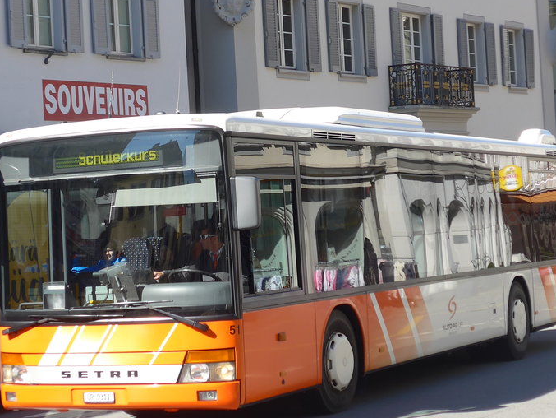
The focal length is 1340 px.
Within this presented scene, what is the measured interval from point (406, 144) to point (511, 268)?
3776 millimetres

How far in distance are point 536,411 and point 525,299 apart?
6.11 meters

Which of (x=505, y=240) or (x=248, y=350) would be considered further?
(x=505, y=240)

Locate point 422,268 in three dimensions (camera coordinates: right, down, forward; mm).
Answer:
(1580, 650, 14706)

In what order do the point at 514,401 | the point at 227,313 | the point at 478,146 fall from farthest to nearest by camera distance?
the point at 478,146, the point at 514,401, the point at 227,313

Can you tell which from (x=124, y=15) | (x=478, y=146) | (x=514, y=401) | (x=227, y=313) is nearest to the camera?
(x=227, y=313)

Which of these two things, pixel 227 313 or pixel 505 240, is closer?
pixel 227 313

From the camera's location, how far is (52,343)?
11364 millimetres

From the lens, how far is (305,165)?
485 inches

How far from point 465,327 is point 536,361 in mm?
1841

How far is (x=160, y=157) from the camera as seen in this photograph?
11070 mm

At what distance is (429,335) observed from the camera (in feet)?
48.7

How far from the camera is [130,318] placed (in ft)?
36.2

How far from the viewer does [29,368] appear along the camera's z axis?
11.5 meters

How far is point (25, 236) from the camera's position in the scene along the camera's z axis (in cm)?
1154

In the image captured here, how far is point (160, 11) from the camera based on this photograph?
81.1 feet

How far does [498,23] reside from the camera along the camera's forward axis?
37067mm

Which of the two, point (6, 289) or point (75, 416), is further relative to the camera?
point (75, 416)

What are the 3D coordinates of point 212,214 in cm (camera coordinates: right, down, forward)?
(-53, 4, 1091)

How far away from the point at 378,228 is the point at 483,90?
23.0 metres

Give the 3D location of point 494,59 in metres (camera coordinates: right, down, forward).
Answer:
(5.91, -4.06, 36.58)

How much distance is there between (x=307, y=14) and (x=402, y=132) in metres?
14.7

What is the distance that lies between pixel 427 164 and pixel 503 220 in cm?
268
